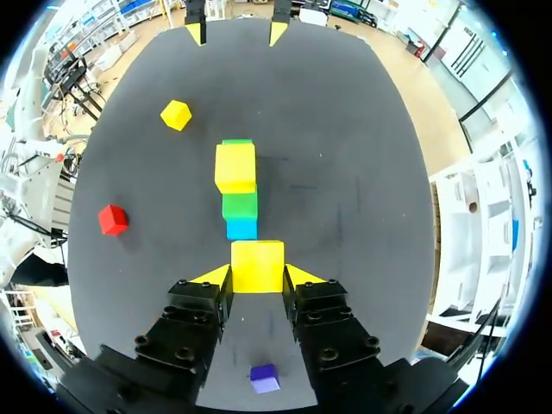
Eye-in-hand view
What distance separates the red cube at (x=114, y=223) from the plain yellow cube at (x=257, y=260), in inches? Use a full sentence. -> Taking depth into account, the red cube at (x=114, y=223) and the plain yellow cube at (x=257, y=260) are 7.9 in apart.
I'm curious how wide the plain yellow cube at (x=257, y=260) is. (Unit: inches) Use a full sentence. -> The plain yellow cube at (x=257, y=260) is roughly 1.2 in across.
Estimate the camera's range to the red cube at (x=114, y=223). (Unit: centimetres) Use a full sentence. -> In camera coordinates, the red cube at (x=114, y=223) has a depth of 17.2 cm.
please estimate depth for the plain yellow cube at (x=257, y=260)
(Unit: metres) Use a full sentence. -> The estimated depth of the plain yellow cube at (x=257, y=260) from the camera is 0.099 m.
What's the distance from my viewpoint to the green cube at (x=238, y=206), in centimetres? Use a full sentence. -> The estimated depth of the green cube at (x=238, y=206) from the camera is 15.6 cm.
